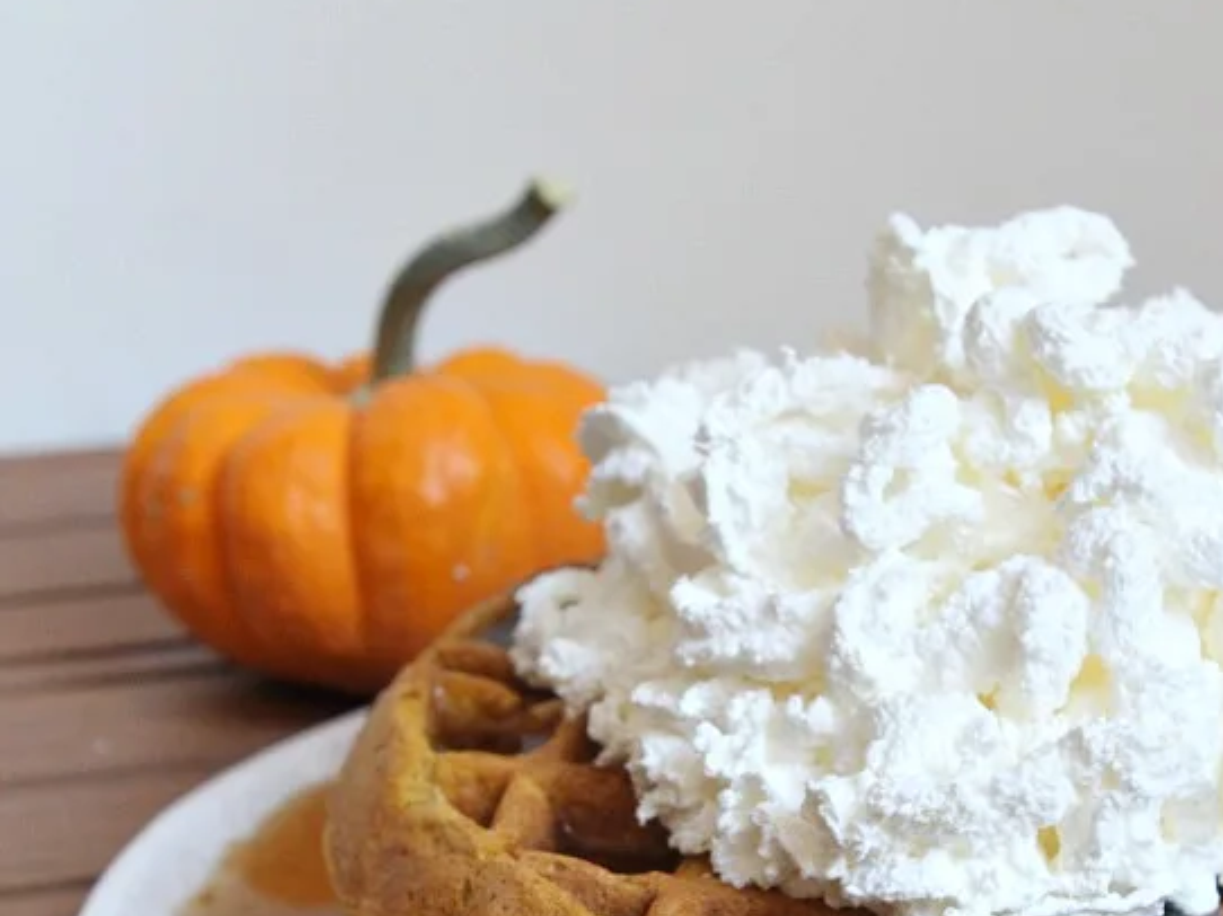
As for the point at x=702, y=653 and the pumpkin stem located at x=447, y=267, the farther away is the pumpkin stem located at x=447, y=267.
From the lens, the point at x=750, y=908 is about 17.1 inches away.
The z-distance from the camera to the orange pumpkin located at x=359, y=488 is 22.9 inches.
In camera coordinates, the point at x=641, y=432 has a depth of 18.5 inches.
